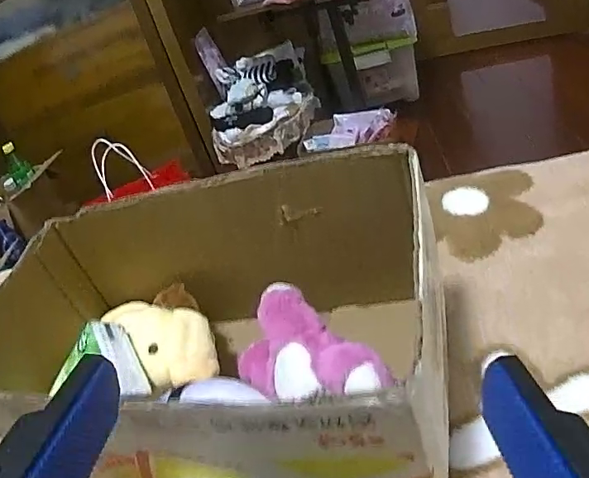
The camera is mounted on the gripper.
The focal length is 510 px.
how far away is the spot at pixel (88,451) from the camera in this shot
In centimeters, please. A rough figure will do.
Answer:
9 cm
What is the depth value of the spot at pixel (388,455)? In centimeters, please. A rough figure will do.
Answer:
17 cm
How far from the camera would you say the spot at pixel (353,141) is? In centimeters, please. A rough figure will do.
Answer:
121 cm
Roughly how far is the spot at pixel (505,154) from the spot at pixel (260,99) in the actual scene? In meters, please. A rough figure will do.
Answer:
0.65 m
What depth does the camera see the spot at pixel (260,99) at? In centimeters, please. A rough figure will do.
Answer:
127 cm
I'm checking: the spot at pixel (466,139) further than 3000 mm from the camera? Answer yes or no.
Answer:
no
